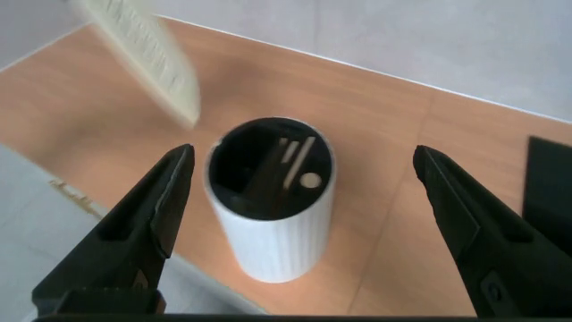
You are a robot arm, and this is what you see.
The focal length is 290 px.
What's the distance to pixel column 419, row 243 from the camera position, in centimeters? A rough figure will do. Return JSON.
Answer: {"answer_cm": 43}
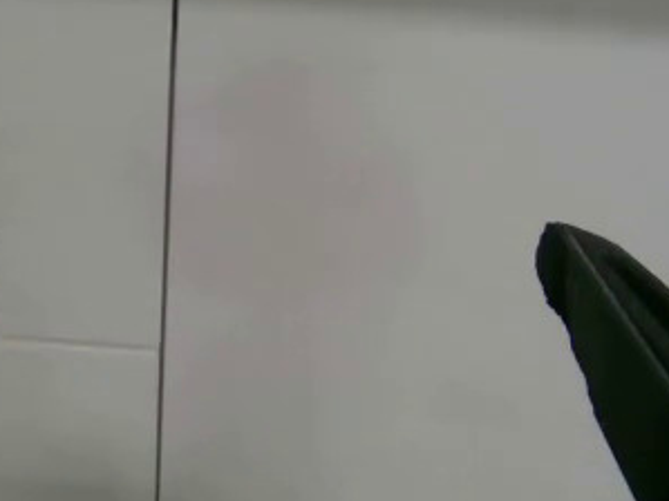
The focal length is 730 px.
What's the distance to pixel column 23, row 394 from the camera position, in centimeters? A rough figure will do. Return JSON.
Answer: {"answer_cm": 41}
